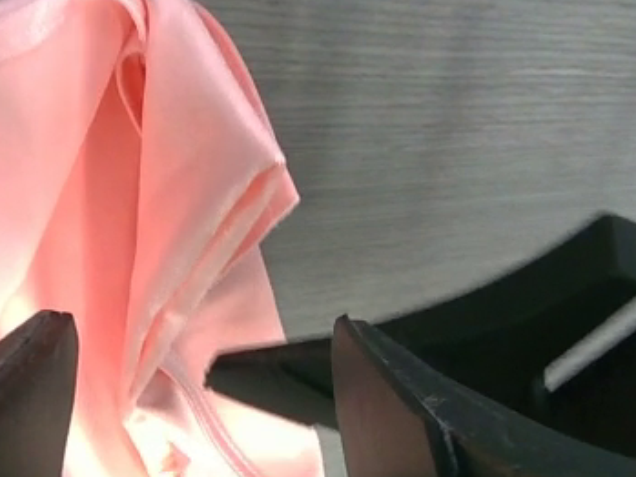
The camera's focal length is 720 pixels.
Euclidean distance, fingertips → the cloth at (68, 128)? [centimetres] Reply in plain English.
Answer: The gap is 6.4 centimetres.
